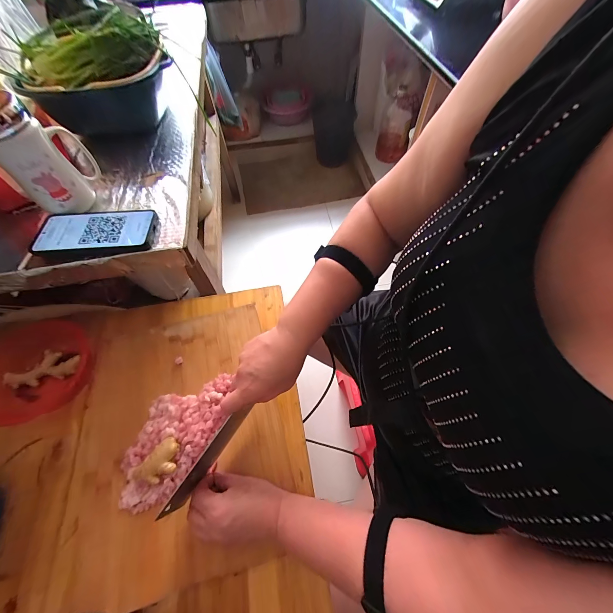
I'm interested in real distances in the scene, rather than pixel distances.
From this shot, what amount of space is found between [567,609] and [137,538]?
47.1 centimetres

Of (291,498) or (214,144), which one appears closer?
(291,498)

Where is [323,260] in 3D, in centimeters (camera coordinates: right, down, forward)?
(2.2, -6.1, 35.2)

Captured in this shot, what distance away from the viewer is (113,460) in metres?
0.428

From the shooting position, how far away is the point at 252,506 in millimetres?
330

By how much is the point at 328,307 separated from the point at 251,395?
0.144 meters

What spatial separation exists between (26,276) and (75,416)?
248 millimetres

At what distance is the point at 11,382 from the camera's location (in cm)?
47.1

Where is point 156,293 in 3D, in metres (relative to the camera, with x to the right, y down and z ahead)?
(-0.399, -0.036, 0.711)

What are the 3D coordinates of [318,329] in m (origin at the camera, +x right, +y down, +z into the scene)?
(0.015, 0.030, 0.341)

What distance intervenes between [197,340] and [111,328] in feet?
0.551

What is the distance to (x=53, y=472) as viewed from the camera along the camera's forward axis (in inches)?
16.85

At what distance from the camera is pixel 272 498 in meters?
0.338

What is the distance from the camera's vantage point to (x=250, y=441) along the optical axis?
0.423 metres

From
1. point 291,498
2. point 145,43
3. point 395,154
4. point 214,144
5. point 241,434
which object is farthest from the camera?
point 395,154

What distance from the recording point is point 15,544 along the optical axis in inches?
15.29

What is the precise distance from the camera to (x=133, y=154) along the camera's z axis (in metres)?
0.595

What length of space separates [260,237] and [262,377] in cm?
121.3

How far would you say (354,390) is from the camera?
886 millimetres

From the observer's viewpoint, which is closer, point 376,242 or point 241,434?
point 376,242

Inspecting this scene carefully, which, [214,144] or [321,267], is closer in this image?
[321,267]

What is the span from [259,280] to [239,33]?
1.319m

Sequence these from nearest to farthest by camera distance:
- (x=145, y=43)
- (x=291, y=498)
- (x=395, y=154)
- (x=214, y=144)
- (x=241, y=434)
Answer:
(x=291, y=498) → (x=241, y=434) → (x=145, y=43) → (x=214, y=144) → (x=395, y=154)
